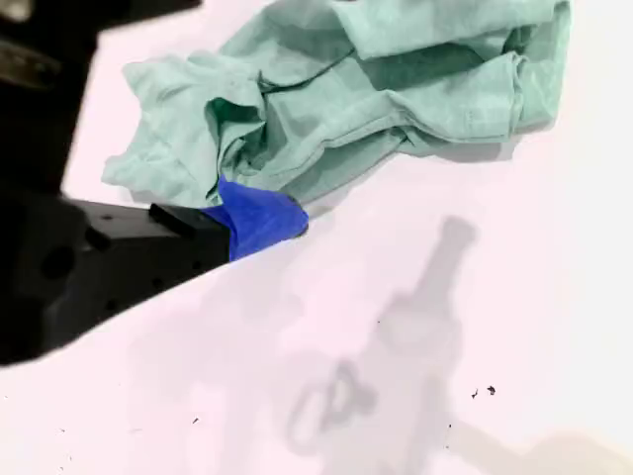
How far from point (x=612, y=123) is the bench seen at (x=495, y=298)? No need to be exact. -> 8 cm
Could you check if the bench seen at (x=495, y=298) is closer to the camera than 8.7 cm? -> no
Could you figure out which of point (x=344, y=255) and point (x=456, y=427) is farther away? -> point (x=344, y=255)
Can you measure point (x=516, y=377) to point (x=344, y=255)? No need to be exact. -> 10 cm
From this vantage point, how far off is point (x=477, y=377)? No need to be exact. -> 16 cm
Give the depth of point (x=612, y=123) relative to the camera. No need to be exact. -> 14 cm
